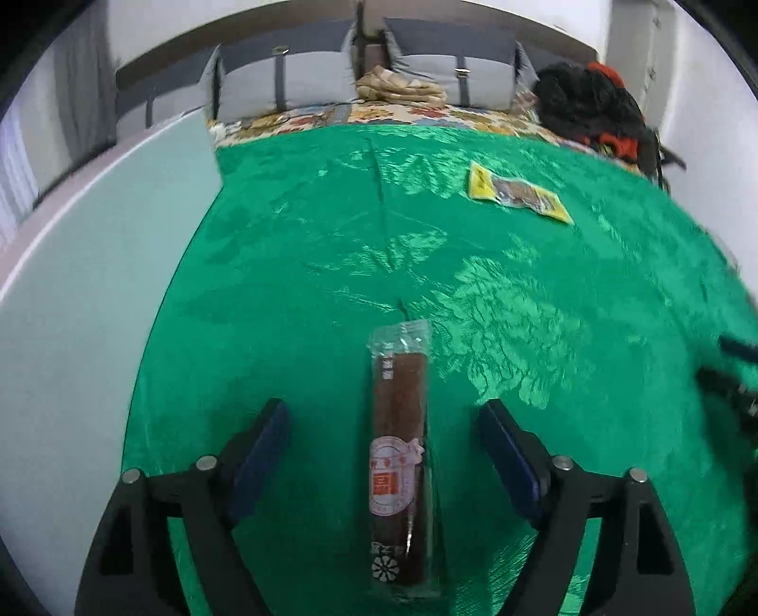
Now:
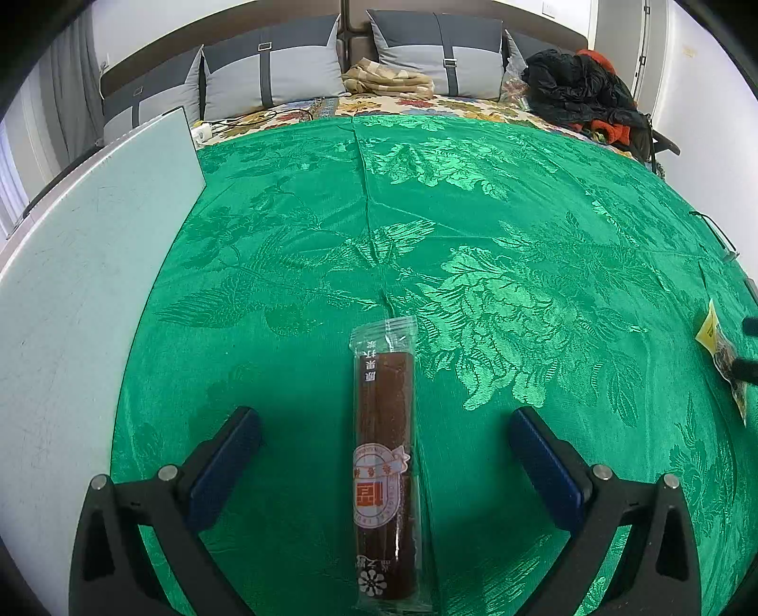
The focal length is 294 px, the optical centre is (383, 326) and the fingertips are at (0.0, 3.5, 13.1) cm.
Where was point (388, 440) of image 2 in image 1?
[404, 433]
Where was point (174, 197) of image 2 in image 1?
[192, 195]
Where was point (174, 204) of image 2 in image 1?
[193, 202]
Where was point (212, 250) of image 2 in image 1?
[232, 249]
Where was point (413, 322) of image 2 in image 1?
[427, 326]
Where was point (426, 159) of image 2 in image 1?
[439, 171]
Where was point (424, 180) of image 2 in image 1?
[437, 192]
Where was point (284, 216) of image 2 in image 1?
[304, 220]
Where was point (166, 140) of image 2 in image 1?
[187, 139]
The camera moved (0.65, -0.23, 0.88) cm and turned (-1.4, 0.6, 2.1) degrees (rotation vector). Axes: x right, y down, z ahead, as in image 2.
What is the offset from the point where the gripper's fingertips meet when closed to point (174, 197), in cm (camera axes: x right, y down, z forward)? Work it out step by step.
Same point in image 1: (192, 195)
Lens distortion: too large to triangulate
Estimated depth ≈ 18.7 cm
Right of the camera ≈ -18.0 cm
Down from the camera ≈ -11.1 cm
From the fingertips = (right, down, depth) - fingertips = (-18.0, -11.1, 18.7) - (0.0, 3.5, 13.1) = (-18.0, -14.6, 5.6) cm
Would the fingertips close on that exact spot? no
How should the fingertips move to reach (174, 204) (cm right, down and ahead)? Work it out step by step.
Same point in image 1: (193, 202)
Lens distortion: too large to triangulate
Estimated depth ≈ 18.9 cm
Right of the camera ≈ -18.0 cm
Down from the camera ≈ -10.5 cm
From the fingertips = (right, down, depth) - fingertips = (-18.0, -10.5, 18.9) - (0.0, 3.5, 13.1) = (-18.0, -14.0, 5.8) cm
Would the fingertips close on that exact spot? no
